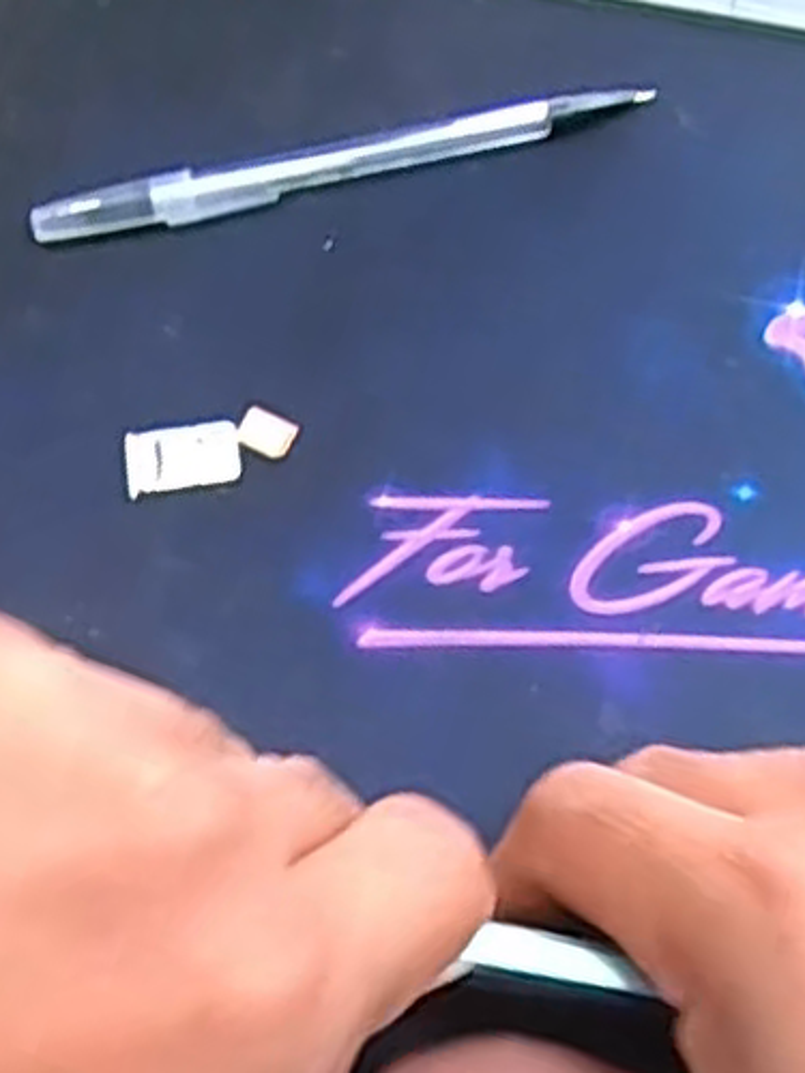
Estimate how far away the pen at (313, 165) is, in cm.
33.1
